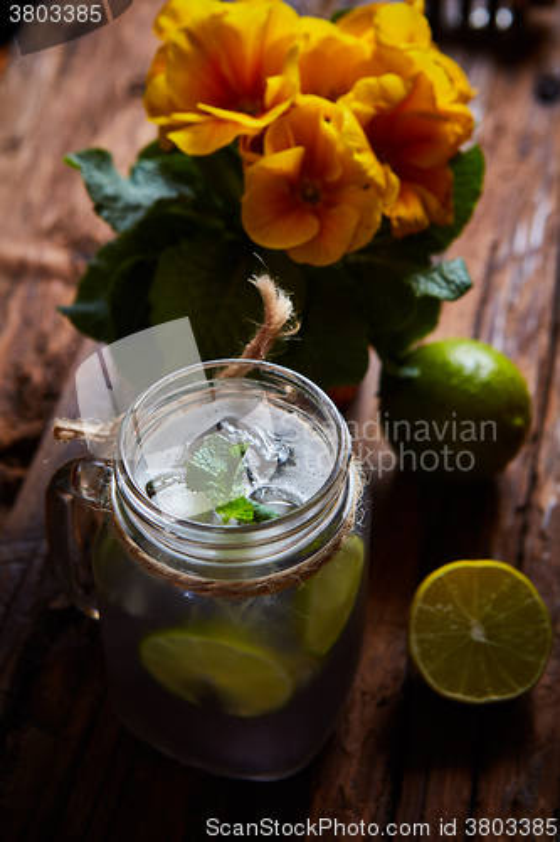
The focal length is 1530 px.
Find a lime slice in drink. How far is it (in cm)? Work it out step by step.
Location: (217, 669)
Endpoints: (140, 647), (291, 692)
Span in pixels = √((291 − 140)² + (692 − 647)²) = 158 px
Physical span ≈ 4.8 cm
Distance = focal length × physical span / span in pixels = 1530 × 4.8 / 158 = 46.5 cm
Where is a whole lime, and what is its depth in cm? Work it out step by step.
Location: (456, 410)
Endpoints: (382, 401), (530, 416)
Span in pixels = √((530 − 382)² + (416 − 401)²) = 149 px
Physical span ≈ 5.4 cm
Distance = focal length × physical span / span in pixels = 1530 × 5.4 / 149 = 55.4 cm
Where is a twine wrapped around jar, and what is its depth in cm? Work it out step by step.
Location: (232, 586)
Endpoints: (229, 596), (256, 280)
Span in pixels = √((256 − 229)² + (596 − 280)²) = 317 px
Physical span ≈ 9.6 cm
Distance = focal length × physical span / span in pixels = 1530 × 9.6 / 317 = 46.3 cm
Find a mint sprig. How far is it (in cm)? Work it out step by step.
Location: (244, 511)
Endpoints: (216, 509), (278, 516)
Span in pixels = √((278 − 216)² + (516 − 509)²) = 62 px
Physical span ≈ 1.8 cm
Distance = focal length × physical span / span in pixels = 1530 × 1.8 / 62 = 44.4 cm
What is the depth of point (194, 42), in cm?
51.0
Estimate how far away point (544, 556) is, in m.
0.564
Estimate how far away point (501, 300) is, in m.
0.636
